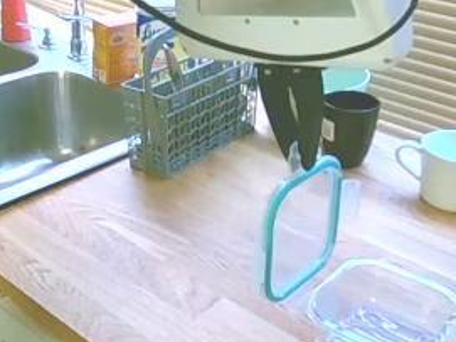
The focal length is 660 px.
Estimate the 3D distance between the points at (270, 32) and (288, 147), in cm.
10.5
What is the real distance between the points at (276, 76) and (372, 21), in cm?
10.5
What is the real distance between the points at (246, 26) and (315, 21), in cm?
6.3
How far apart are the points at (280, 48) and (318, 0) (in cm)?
5.2
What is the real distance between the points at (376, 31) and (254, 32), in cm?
10.3
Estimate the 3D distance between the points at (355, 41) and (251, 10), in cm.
9.0
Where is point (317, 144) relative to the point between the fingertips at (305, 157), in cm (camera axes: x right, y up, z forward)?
0.9, 1.1, -1.1
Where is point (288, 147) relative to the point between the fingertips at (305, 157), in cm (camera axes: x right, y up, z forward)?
-1.6, 0.8, -0.9
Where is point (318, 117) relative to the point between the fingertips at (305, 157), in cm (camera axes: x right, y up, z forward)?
0.8, 3.3, -2.5
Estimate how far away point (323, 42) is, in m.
0.49
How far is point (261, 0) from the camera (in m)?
0.51
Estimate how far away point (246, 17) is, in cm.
52.0
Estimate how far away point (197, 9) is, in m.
0.55
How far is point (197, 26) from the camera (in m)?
0.56
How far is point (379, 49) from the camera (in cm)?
46.4
